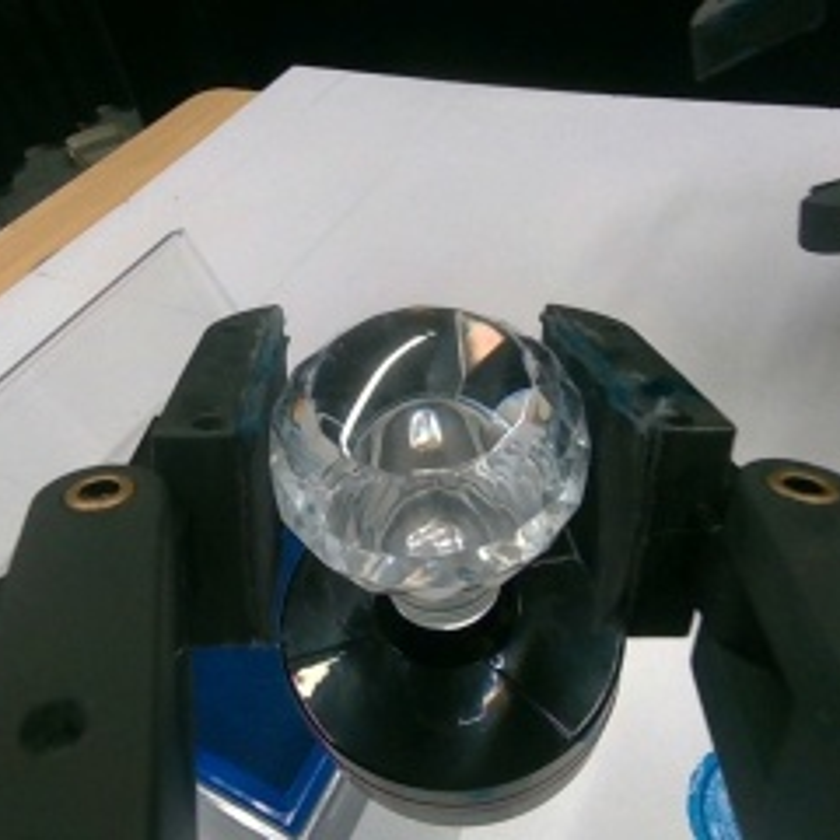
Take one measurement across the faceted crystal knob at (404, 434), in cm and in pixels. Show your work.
Actual span: about 3.6 cm
Edges: (299, 364), (556, 535)
Span in pixels = sqrt((556 - 299)^2 + (535 - 364)^2) = 309 px
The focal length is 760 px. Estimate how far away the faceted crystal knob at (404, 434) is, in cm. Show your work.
Distance from the camera = focal length * actual span / span in pixels = 760 * 3.6 / 309 = 8.9 cm
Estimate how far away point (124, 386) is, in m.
0.249
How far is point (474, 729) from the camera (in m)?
0.100
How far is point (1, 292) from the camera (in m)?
0.452
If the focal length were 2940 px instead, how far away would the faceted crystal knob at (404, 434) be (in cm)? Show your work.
Distance from the camera = focal length * actual span / span in pixels = 2940 * 3.6 / 309 = 34.3 cm
